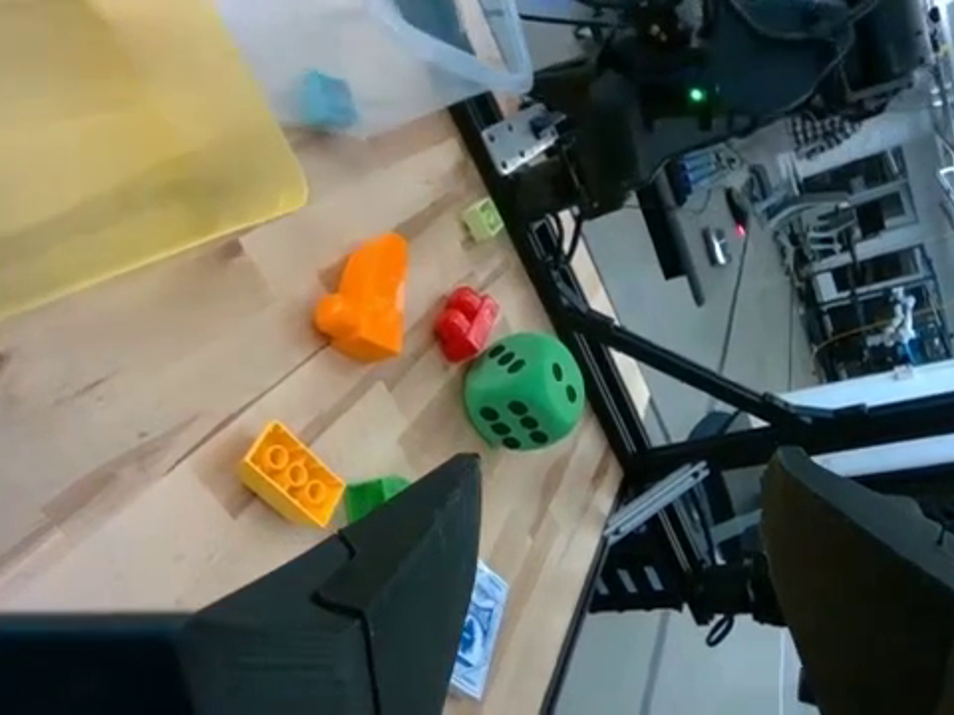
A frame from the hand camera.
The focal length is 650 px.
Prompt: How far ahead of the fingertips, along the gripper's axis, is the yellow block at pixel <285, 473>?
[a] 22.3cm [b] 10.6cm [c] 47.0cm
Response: [a] 22.3cm

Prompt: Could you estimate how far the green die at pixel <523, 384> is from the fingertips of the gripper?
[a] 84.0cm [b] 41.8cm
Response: [b] 41.8cm

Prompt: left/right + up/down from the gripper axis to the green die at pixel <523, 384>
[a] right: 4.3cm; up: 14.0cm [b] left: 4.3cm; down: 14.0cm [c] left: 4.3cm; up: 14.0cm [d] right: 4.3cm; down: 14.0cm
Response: [b] left: 4.3cm; down: 14.0cm

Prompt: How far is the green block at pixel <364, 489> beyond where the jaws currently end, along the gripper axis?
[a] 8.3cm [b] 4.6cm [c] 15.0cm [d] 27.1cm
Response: [d] 27.1cm

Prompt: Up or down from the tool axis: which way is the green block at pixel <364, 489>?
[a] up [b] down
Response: [b] down

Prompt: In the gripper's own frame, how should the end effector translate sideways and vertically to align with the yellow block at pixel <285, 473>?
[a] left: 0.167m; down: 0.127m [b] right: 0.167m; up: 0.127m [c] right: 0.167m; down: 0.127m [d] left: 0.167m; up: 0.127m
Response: [a] left: 0.167m; down: 0.127m

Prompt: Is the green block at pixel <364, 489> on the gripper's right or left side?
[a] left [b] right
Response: [a] left

